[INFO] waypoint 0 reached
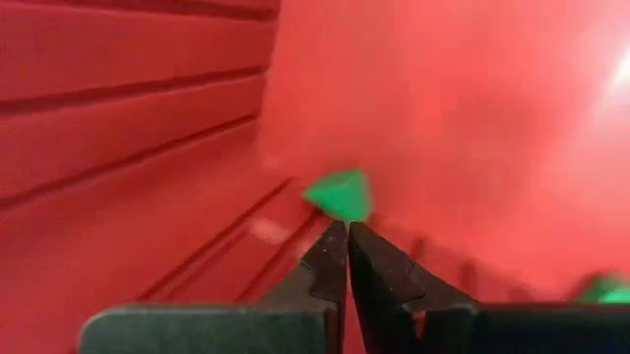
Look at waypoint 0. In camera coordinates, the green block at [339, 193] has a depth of 19.6 cm.
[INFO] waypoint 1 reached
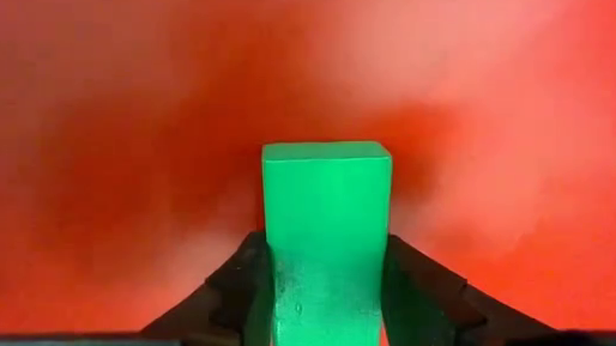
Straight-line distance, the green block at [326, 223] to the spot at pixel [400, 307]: 2.7 cm.
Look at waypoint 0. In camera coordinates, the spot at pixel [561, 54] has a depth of 15.2 cm.
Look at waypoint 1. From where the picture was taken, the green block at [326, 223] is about 9.6 cm away.
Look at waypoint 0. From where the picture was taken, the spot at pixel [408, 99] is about 18.7 cm away.
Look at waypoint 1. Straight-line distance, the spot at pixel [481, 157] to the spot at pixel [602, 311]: 9.1 cm.
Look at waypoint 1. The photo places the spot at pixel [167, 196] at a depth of 10.9 cm.
